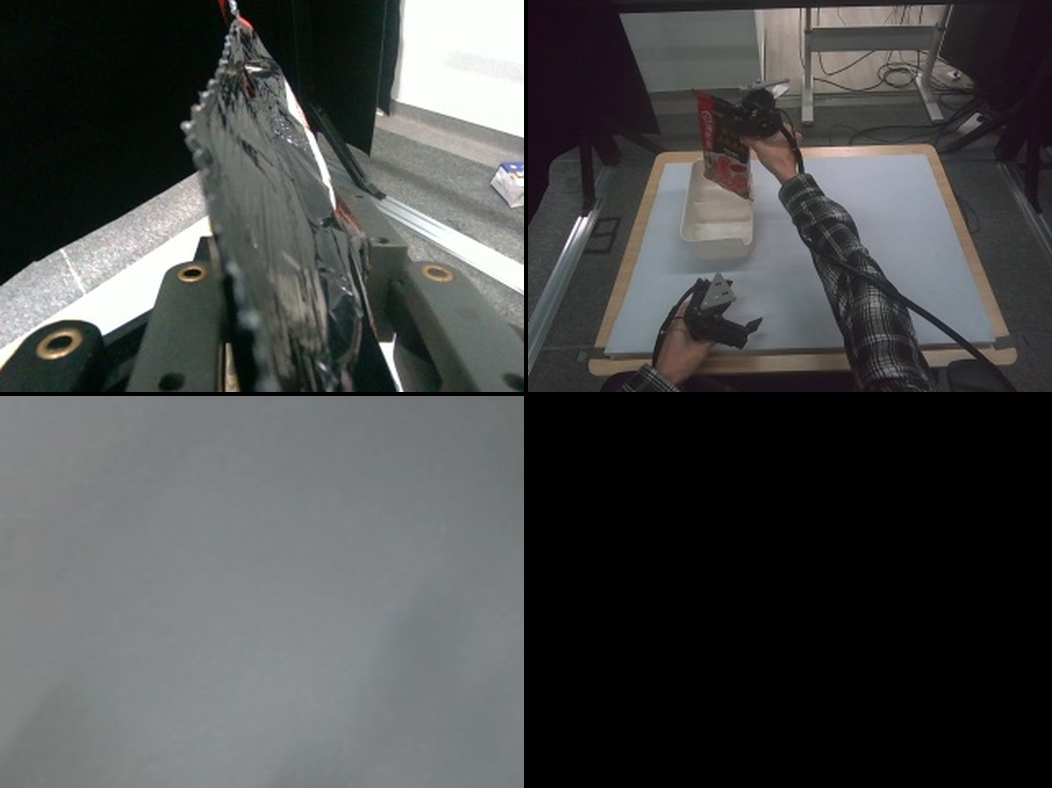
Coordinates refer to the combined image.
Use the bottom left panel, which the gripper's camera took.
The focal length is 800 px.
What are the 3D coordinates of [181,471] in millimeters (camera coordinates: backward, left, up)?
(-153, 16, 23)

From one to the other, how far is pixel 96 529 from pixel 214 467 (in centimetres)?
2.6

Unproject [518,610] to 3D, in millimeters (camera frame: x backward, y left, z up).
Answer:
(-144, -44, -3)

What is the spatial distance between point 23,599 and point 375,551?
0.06 metres

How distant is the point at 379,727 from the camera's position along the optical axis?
0.13m

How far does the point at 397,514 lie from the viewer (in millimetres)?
153

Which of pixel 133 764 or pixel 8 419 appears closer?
pixel 133 764

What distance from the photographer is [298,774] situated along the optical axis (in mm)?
123

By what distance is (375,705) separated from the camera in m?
0.13

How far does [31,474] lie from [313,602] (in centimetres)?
5.9

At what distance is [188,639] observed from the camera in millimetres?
134

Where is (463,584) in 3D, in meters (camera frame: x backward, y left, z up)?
(-0.146, -0.035, 0.001)

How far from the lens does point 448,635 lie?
0.458 ft

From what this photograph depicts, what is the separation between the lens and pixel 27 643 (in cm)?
13.0

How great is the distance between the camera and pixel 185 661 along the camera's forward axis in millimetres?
131

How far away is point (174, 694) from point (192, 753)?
0.01m

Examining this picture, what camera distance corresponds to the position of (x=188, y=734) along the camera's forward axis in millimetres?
124

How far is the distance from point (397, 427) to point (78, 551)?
0.07m

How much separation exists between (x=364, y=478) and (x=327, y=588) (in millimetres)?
27

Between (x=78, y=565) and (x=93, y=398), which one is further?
(x=93, y=398)

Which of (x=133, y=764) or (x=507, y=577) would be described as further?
(x=507, y=577)
